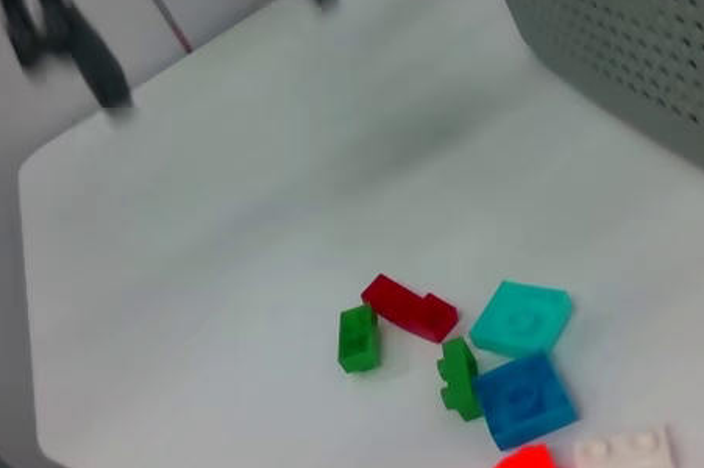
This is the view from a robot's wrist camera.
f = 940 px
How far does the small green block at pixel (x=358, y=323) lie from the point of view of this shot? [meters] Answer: Roughly 0.437 m.
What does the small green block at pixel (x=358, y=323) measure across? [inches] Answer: Roughly 0.7 in.
